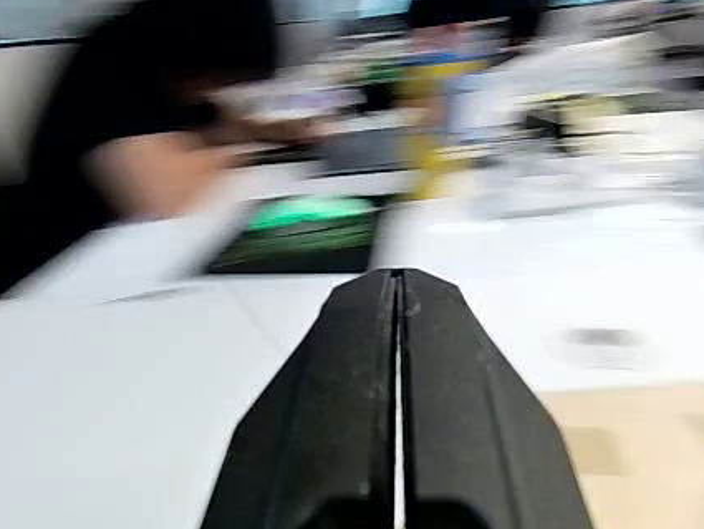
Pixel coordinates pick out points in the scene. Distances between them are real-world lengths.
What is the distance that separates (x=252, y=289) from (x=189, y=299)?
0.209 ft

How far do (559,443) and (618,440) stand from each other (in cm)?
30.6

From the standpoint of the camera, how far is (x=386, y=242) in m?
0.63

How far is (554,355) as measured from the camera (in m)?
0.39

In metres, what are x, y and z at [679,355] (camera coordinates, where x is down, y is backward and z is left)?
(0.072, -0.379, -0.258)

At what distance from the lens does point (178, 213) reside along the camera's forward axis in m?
0.81

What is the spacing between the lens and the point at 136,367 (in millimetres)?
438

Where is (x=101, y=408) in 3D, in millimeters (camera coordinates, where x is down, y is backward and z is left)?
(107, -394, 185)

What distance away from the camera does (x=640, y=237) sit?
580mm

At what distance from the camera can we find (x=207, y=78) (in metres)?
0.91

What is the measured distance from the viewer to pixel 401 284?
8.6cm

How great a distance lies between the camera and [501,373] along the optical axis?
2.55 inches

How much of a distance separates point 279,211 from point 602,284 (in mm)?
473

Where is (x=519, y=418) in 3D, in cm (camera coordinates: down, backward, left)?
(1.9, -6.0, -2.0)

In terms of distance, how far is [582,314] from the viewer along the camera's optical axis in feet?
1.45
